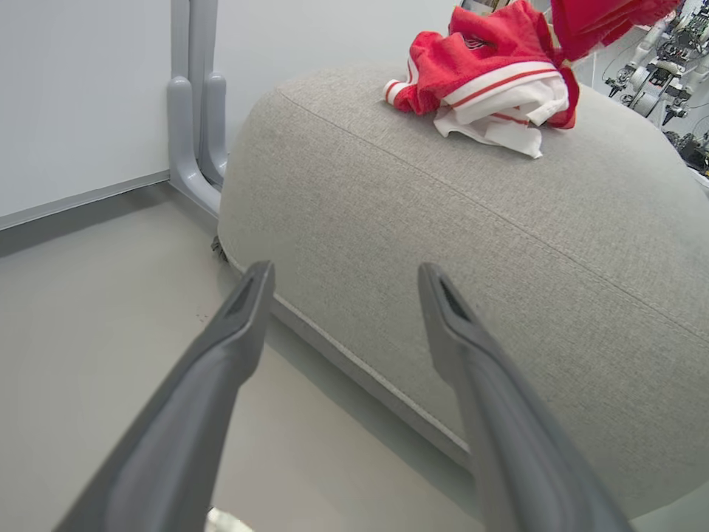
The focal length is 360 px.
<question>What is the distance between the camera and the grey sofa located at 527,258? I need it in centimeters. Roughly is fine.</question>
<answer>about 29 cm</answer>
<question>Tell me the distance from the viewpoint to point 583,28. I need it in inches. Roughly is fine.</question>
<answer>about 12 in</answer>
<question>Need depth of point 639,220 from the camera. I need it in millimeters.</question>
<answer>about 308 mm</answer>
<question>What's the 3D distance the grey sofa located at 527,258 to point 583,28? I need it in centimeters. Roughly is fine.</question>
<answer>about 20 cm</answer>
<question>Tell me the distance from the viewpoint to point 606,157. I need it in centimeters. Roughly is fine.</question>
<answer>about 38 cm</answer>
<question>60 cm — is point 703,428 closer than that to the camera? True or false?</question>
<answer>true</answer>
